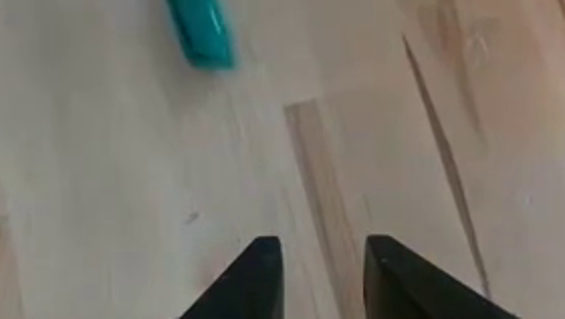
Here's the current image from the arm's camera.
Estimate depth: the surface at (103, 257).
about 19.0 centimetres

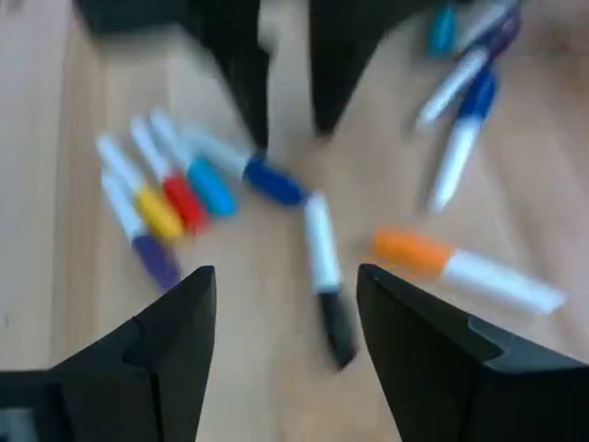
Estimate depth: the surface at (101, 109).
about 25.3 centimetres

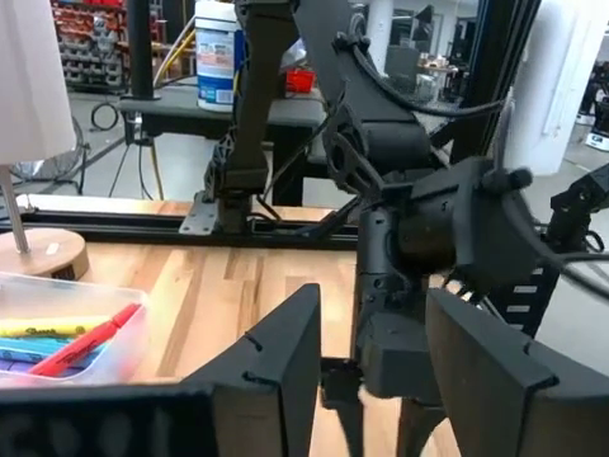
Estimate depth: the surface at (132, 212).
about 74.6 centimetres

